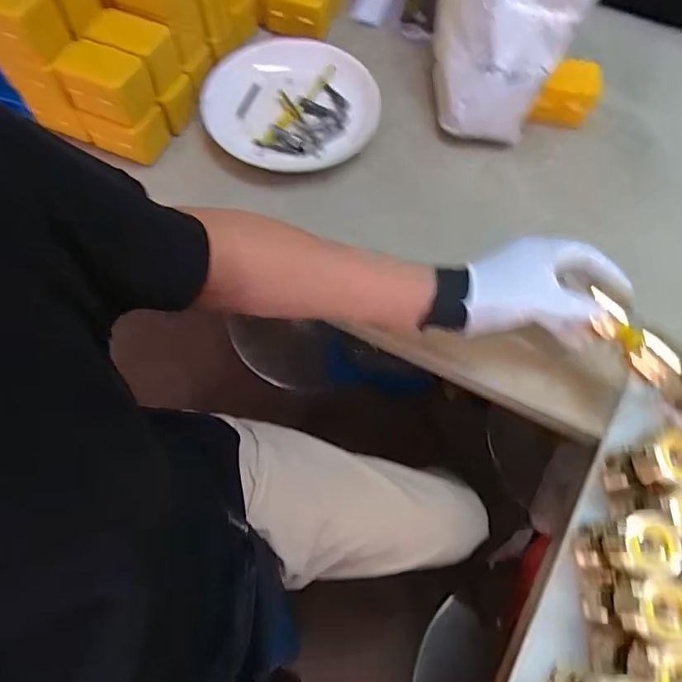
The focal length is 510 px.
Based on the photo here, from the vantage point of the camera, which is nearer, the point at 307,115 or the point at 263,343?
the point at 307,115

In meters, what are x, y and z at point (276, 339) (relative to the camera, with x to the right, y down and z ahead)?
(-0.152, -0.003, 1.185)

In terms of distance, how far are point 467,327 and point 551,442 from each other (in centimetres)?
81.3

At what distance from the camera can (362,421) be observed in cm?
120.8

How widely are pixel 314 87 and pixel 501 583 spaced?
40.02 inches

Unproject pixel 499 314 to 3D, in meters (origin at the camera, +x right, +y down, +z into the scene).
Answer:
(0.137, -0.022, 0.438)

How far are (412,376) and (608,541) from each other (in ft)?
2.598

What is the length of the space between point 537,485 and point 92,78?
3.572 ft

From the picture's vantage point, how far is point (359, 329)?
527 millimetres

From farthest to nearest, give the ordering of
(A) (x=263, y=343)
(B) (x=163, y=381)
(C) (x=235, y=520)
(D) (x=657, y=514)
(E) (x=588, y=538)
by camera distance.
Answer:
(A) (x=263, y=343)
(B) (x=163, y=381)
(C) (x=235, y=520)
(E) (x=588, y=538)
(D) (x=657, y=514)

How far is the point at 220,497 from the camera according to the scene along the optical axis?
536 millimetres

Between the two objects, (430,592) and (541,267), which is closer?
(541,267)

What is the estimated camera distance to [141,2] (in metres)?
0.516

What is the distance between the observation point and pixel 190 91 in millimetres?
592

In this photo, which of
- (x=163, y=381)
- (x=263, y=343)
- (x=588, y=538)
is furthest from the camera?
(x=263, y=343)

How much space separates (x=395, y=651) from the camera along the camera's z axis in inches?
41.59

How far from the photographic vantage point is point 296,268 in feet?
1.431

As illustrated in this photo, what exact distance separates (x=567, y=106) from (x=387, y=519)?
1.758 ft

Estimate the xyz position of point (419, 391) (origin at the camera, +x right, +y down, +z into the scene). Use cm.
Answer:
(18.2, 11.9, 118.8)

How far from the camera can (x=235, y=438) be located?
23.26 inches

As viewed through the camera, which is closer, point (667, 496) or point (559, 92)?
point (667, 496)

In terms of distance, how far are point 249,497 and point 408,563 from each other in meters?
0.218

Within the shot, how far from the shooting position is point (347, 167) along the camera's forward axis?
1.848 ft
